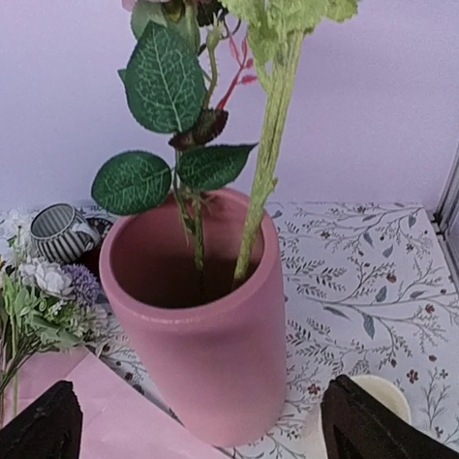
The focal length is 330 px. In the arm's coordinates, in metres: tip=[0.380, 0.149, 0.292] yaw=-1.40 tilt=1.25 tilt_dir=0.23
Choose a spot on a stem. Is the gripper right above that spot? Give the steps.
Stem: pixel (280, 86)
Spot straight below the gripper: below the picture
Error right in the picture ≈ 0.042 m
Error up in the picture ≈ 0.093 m
Picture right, in the arm's axes = (cos(yaw), sin(yaw)) = (cos(-1.40), sin(-1.40)) = (0.170, -0.985)
Picture up, in the arm's axes = (-sin(yaw), cos(yaw)) = (0.985, 0.170)
Move = error right × picture right + error up × picture up = 0.042 × (0.170, -0.985) + 0.093 × (0.985, 0.170) = (0.099, -0.026) m
New position = tip + move = (0.380, 0.149) + (0.099, -0.026) = (0.479, 0.123) m
Length of the move = √(0.099² + (-0.026)²) = 0.102 m
Lined up (within 0.02 m)? 0.102 ≥ 0.02, so no
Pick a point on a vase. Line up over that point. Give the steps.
Vase: pixel (211, 349)
Spot straight below the gripper: below the picture
Error right in the picture ≈ -0.001 m
Error up in the picture ≈ 0.034 m
Picture right, in the arm's axes = (cos(yaw), sin(yaw)) = (cos(-1.40), sin(-1.40)) = (0.170, -0.985)
Picture up, in the arm's axes = (-sin(yaw), cos(yaw)) = (0.985, 0.170)
Move = error right × picture right + error up × picture up = -0.001 × (0.170, -0.985) + 0.034 × (0.985, 0.170) = (0.033, 0.007) m
New position = tip + move = (0.380, 0.149) + (0.033, 0.007) = (0.413, 0.156) m
Length of the move = √(0.033² + 0.007²) = 0.034 m
Lined up to begin with (within 0.02 m)? 0.034 ≥ 0.02, so no
